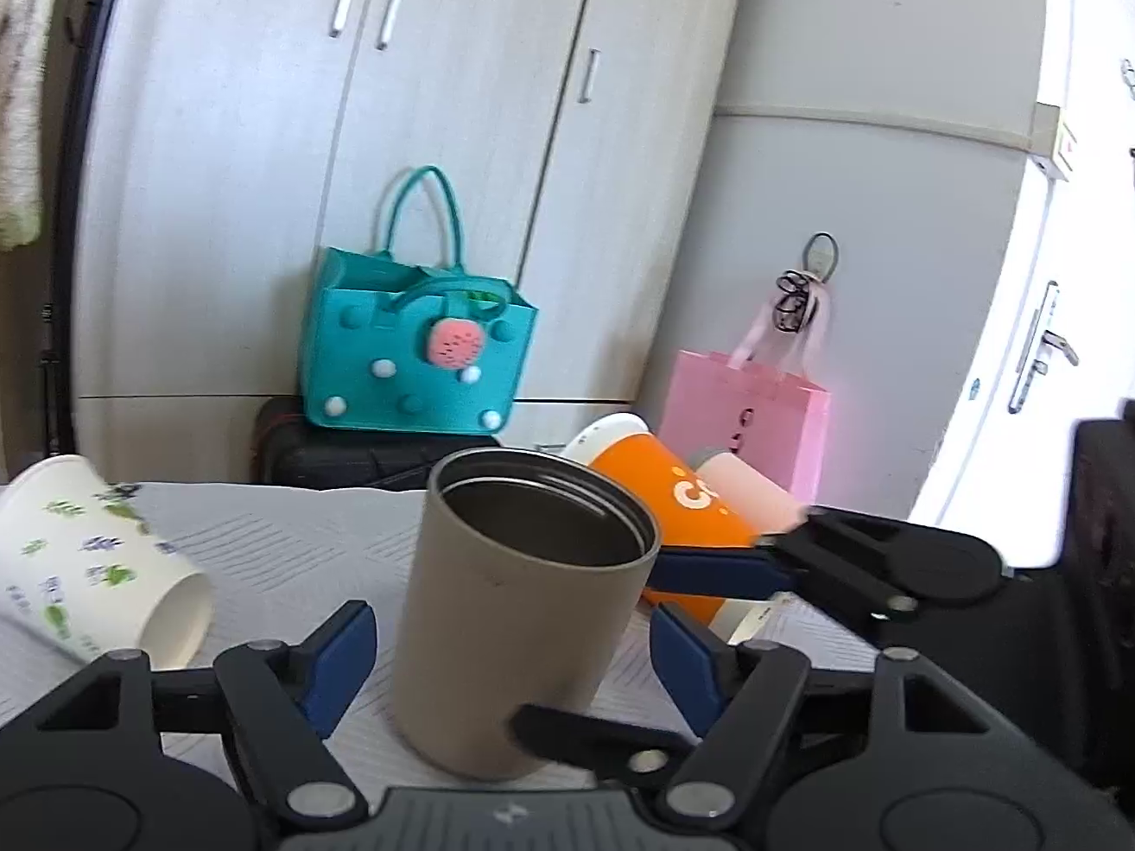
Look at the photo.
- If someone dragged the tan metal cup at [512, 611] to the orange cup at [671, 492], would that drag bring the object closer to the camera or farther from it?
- farther
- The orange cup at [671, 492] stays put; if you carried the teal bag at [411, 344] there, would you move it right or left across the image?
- right
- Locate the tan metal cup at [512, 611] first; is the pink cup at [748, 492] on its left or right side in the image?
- right
